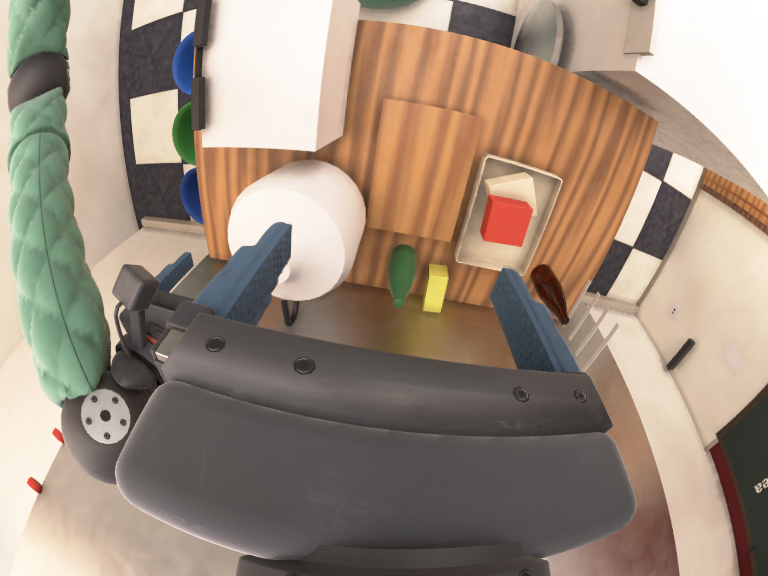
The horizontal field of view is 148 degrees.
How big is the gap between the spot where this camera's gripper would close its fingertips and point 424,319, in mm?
661

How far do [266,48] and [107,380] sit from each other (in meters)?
0.500

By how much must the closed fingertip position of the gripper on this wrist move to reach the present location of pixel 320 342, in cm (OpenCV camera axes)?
(-2.1, 2.6, -8.7)

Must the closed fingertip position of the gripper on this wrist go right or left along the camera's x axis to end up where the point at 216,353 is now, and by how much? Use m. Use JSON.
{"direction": "left", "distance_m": 0.043}

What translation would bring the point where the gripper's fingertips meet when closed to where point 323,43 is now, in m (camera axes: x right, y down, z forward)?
(-0.100, -0.363, 0.192)

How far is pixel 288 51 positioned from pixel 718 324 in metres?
2.262

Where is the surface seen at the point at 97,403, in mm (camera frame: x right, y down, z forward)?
(-184, 74, 118)

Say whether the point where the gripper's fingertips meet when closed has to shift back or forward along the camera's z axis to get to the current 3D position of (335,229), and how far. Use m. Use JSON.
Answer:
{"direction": "forward", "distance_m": 0.378}

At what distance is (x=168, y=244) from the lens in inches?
63.27

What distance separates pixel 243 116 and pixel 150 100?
1.732 metres

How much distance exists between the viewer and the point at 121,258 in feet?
4.643

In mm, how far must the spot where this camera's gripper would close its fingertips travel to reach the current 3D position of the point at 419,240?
622

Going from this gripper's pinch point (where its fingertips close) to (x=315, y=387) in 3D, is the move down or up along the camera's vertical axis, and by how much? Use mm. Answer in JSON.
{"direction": "down", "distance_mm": 33}

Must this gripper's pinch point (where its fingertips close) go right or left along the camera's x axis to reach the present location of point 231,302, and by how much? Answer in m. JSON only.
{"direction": "left", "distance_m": 0.056}

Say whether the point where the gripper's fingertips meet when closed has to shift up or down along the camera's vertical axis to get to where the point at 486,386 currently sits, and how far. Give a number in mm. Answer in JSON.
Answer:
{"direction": "down", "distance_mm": 37}

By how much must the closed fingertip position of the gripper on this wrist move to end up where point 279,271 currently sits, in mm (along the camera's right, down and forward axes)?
(-56, 6, -19)

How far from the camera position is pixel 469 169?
0.621m

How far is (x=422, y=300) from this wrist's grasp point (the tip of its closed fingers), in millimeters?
719

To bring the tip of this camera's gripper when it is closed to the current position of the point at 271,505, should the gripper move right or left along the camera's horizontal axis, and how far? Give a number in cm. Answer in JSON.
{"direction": "left", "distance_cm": 2.4}

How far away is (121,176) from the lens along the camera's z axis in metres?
1.485
